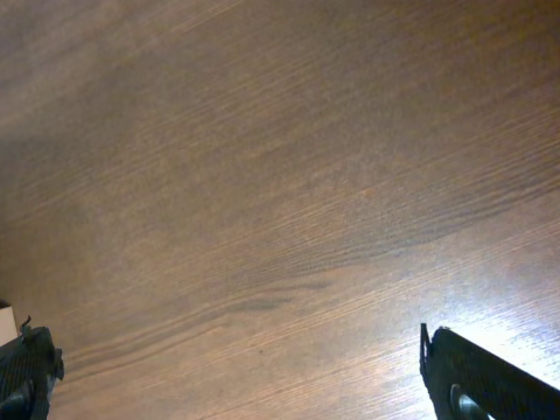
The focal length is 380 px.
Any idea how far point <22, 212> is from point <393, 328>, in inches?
14.8 in
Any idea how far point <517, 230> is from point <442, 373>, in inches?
11.9 in
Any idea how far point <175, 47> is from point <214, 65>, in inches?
1.7 in
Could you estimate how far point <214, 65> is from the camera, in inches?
14.1 in
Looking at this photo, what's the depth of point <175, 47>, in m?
0.359 m
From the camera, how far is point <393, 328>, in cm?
34.5 cm
